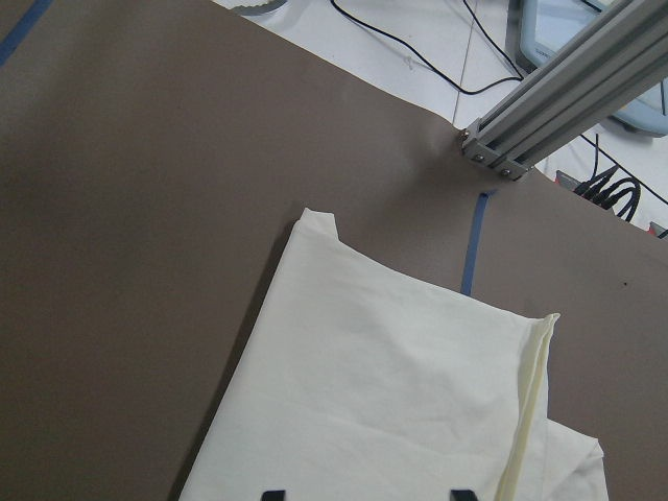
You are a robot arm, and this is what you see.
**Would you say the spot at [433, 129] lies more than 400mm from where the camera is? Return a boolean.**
true

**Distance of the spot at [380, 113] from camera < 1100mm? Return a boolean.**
true

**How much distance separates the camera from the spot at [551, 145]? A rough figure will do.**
434mm

